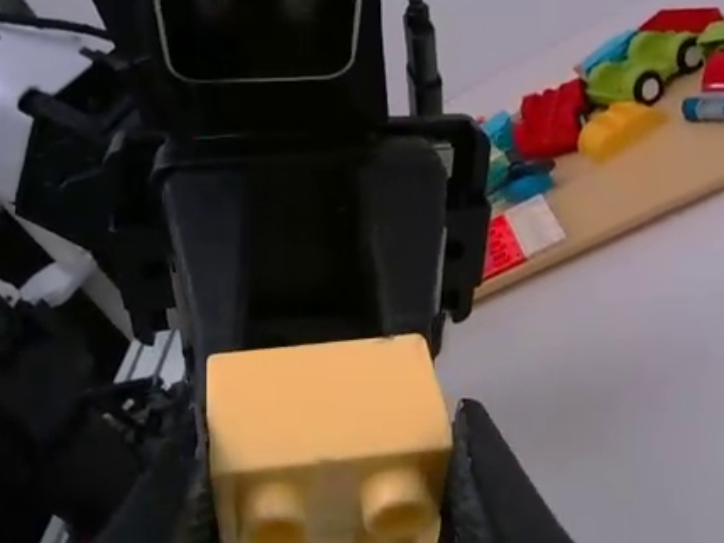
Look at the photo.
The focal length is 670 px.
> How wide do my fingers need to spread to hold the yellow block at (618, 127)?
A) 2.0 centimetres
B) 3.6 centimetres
B
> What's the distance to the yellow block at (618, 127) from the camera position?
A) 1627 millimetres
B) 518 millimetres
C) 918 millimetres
B
